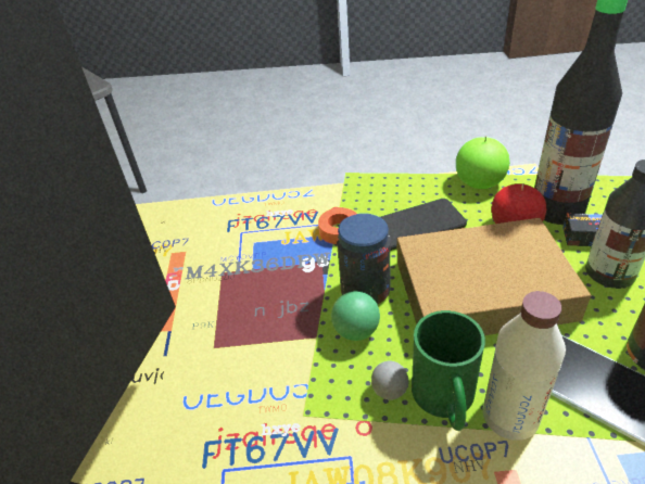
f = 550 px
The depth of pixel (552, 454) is 20.7 inches.
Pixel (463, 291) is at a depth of 24.7 inches.
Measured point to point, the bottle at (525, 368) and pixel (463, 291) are 6.8 inches apart.
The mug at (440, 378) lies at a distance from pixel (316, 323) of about 7.7 inches.
